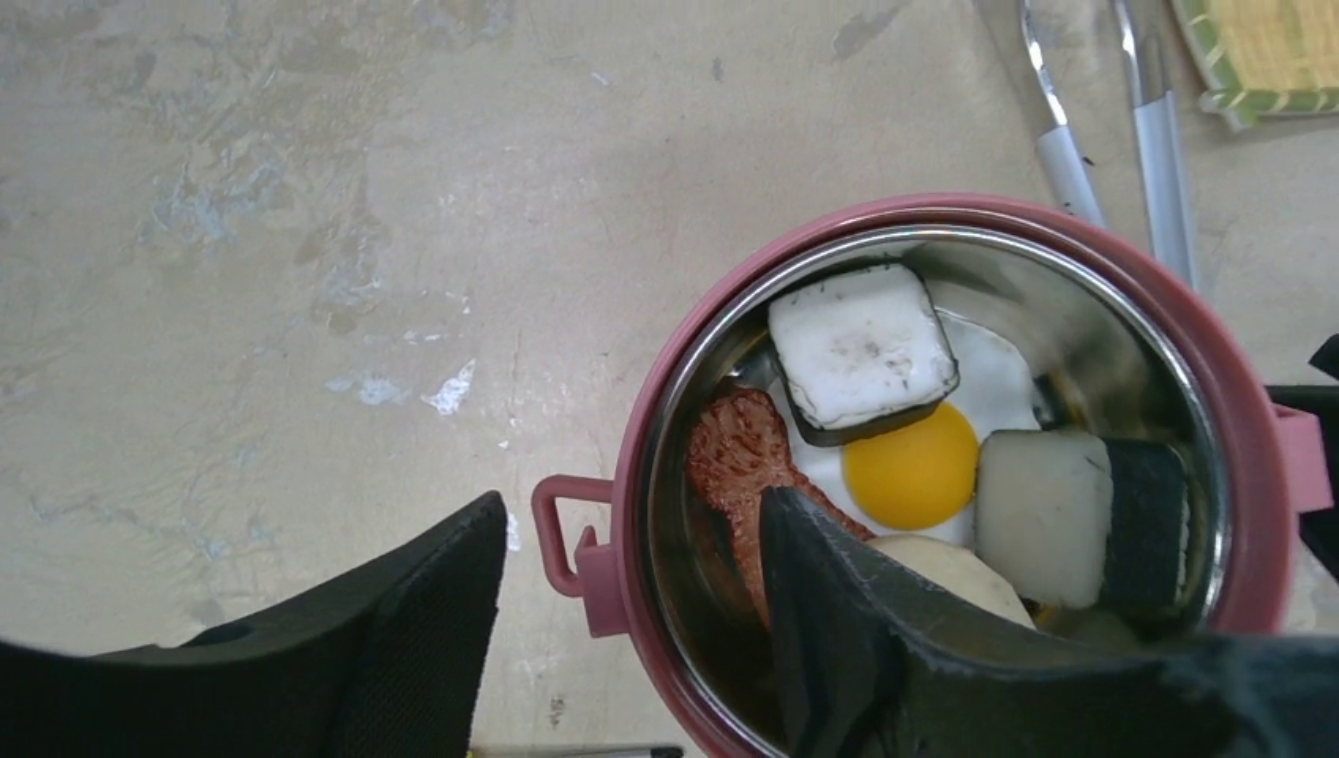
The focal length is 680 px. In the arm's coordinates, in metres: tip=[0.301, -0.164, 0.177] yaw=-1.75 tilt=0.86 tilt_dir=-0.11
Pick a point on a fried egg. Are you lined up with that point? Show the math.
Fried egg: pixel (921, 465)
Where the gripper would land if lowered vertically: (644, 494)
Offset right in the image ~ 0.072 m
Offset up in the image ~ 0.003 m
Image right, in the arm's axes = (cos(yaw), sin(yaw)) = (cos(-1.75), sin(-1.75)) = (-0.178, -0.984)
Image up, in the arm's axes = (-sin(yaw), cos(yaw)) = (0.984, -0.178)
Move = offset right * image right + offset up * image up = 0.072 * (-0.178, -0.984) + 0.003 * (0.984, -0.178) = (-0.010, -0.071) m
Target = tip + move = (0.301, -0.164) + (-0.010, -0.071) = (0.291, -0.235) m
Length of the move = sqrt((-0.010)**2 + (-0.071)**2) = 0.072 m
Lined up (within 0.02 m)? 0.072 >= 0.02, so no
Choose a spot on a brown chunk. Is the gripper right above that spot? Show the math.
Brown chunk: pixel (731, 458)
Where the gripper would land if lowered vertically: (644, 494)
Offset right in the image ~ 0.020 m
Offset up in the image ~ 0.005 m
Image right, in the arm's axes = (cos(yaw), sin(yaw)) = (cos(-1.75), sin(-1.75)) = (-0.178, -0.984)
Image up, in the arm's axes = (-sin(yaw), cos(yaw)) = (0.984, -0.178)
Move = offset right * image right + offset up * image up = 0.020 * (-0.178, -0.984) + 0.005 * (0.984, -0.178) = (0.001, -0.021) m
Target = tip + move = (0.301, -0.164) + (0.001, -0.021) = (0.302, -0.185) m
Length of the move = sqrt(0.001**2 + (-0.021)**2) = 0.021 m
Lined up (within 0.02 m)? 0.021 >= 0.02, so no
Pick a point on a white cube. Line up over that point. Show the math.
White cube: pixel (861, 346)
Where the gripper would land if lowered vertically: (644, 494)
Offset right in the image ~ 0.052 m
Offset up in the image ~ 0.035 m
Image right, in the arm's axes = (cos(yaw), sin(yaw)) = (cos(-1.75), sin(-1.75)) = (-0.178, -0.984)
Image up, in the arm's axes = (-sin(yaw), cos(yaw)) = (0.984, -0.178)
Move = offset right * image right + offset up * image up = 0.052 * (-0.178, -0.984) + 0.035 * (0.984, -0.178) = (0.025, -0.057) m
Target = tip + move = (0.301, -0.164) + (0.025, -0.057) = (0.326, -0.221) m
Length of the move = sqrt(0.025**2 + (-0.057)**2) = 0.062 m
Lined up to begin with (within 0.02 m)? 0.062 >= 0.02, so no
